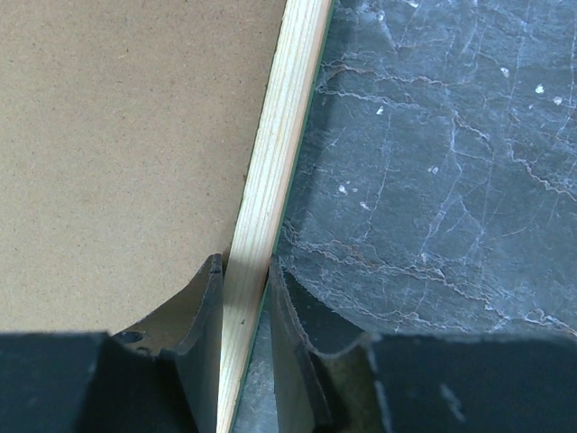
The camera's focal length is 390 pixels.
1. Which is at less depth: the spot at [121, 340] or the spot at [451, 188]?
The spot at [121, 340]
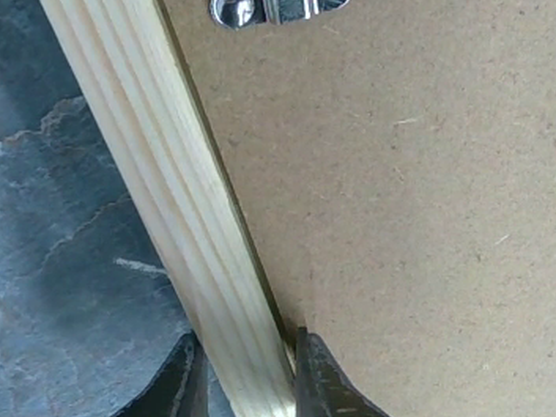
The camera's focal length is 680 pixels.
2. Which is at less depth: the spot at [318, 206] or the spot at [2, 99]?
The spot at [2, 99]
